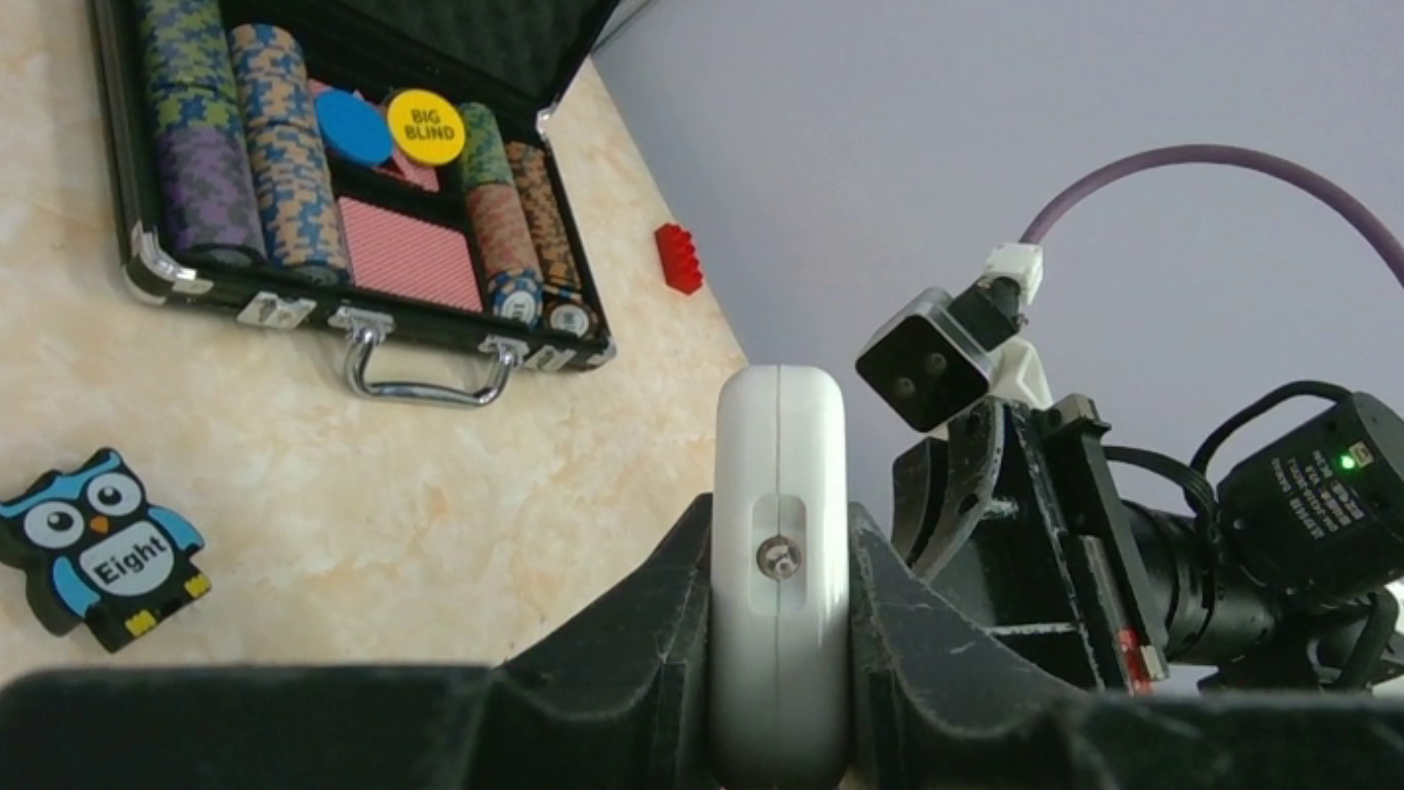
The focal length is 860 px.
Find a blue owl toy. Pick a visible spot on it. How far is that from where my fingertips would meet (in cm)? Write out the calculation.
Where the fingertips would meet: at (778, 522), depth ≈ 14.9 cm
Blue owl toy: at (97, 548), depth ≈ 31.7 cm
Ahead = object depth - fingertip depth = 31.7 - 14.9 = 16.8 cm
Right of the fingertips ≈ -25.6 cm
Down from the fingertips ≈ 3.2 cm
Total distance = sqrt(ahead^2 + right^2 + down^2) = sqrt(16.8^2 + (-25.6)^2 + 3.2^2) = 30.8 cm
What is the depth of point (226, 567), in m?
0.369
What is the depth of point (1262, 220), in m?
0.705
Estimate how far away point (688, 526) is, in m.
0.130
